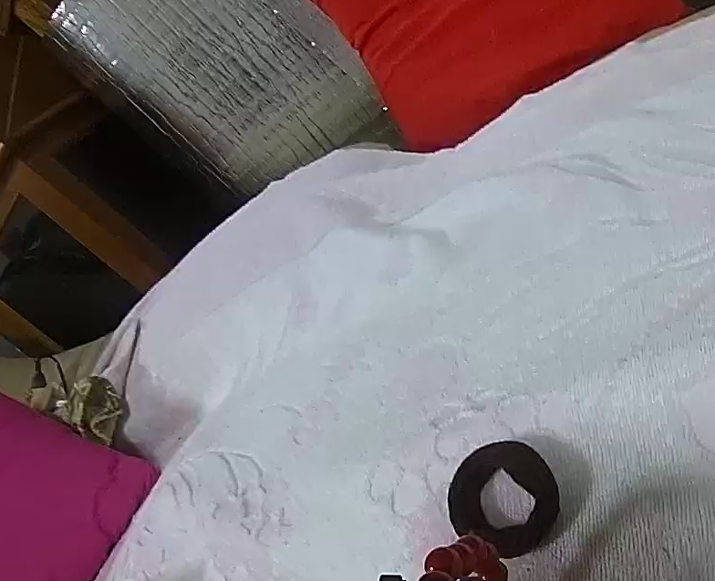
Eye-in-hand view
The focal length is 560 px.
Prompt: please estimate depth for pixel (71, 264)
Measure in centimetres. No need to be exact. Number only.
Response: 95

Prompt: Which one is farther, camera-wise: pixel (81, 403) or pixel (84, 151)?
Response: pixel (84, 151)

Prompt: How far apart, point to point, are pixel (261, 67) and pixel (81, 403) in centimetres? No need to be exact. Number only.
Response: 62

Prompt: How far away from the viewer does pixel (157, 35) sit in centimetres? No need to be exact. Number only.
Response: 88

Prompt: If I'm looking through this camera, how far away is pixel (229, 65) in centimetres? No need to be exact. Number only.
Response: 92

